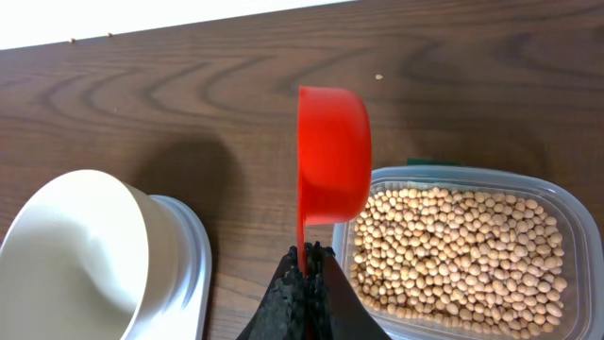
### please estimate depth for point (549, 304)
193 millimetres or so.

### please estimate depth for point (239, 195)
334 millimetres or so.

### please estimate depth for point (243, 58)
377 millimetres or so.

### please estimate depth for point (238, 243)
321 millimetres or so.

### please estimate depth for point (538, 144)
265 millimetres or so.

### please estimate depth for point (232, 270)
316 millimetres or so.

